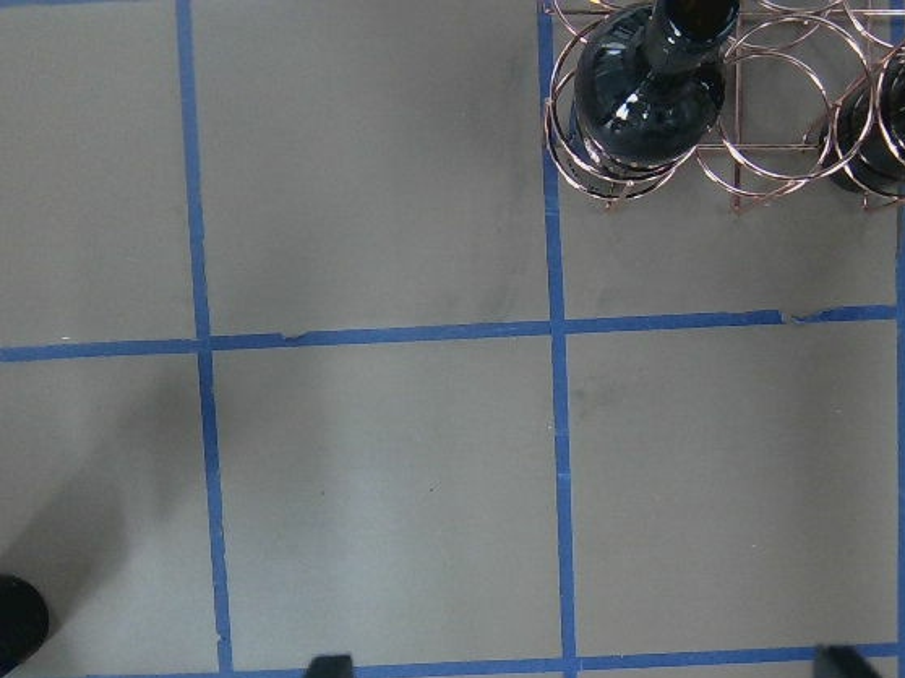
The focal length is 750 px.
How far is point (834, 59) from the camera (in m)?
0.499
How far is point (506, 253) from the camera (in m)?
0.510
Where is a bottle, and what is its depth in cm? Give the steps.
Pixel: (651, 80)
Edge pixels: (577, 72), (724, 96)
Apparent size = sqrt((724 - 577)**2 + (96 - 72)**2) = 149 px
Real size ~ 6.9 cm
Distance from the camera = focal length * real size / apparent size = 750 * 6.9 / 149 = 34.7 cm
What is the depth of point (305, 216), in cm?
50.9
